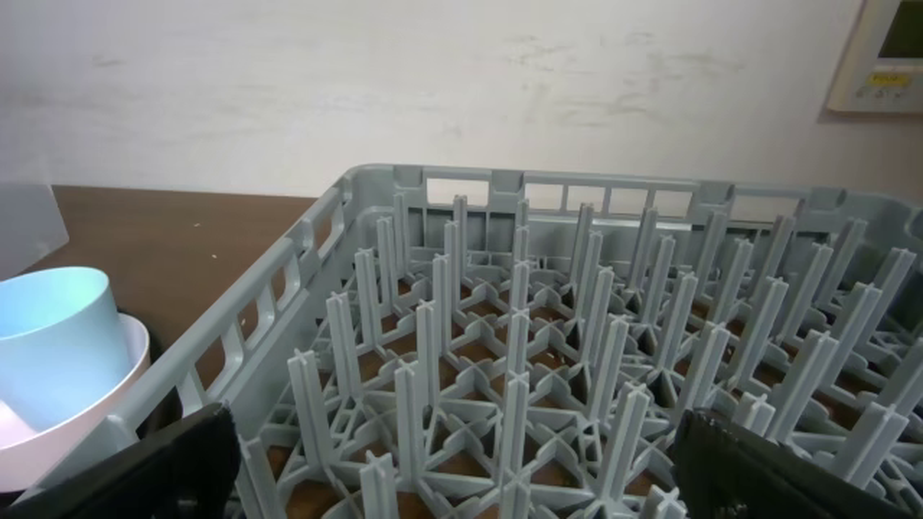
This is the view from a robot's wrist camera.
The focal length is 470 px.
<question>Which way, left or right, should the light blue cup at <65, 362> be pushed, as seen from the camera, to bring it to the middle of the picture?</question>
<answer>right</answer>
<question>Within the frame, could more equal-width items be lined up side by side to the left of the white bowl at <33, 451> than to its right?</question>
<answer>no</answer>
